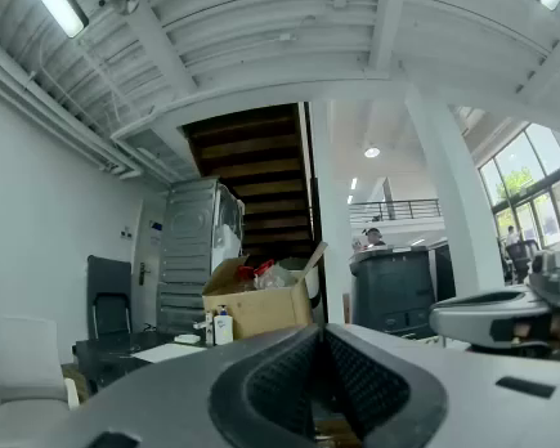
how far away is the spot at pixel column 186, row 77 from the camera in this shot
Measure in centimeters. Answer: 147.7 cm
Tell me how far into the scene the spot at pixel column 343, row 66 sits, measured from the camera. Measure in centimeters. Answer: 131.9 cm
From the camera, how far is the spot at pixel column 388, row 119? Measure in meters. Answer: 2.045 m
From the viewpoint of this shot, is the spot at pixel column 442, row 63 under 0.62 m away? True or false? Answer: False
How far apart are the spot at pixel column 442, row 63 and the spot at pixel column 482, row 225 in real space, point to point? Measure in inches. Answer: 65.6 in
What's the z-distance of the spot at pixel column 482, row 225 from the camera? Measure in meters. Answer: 0.744 m
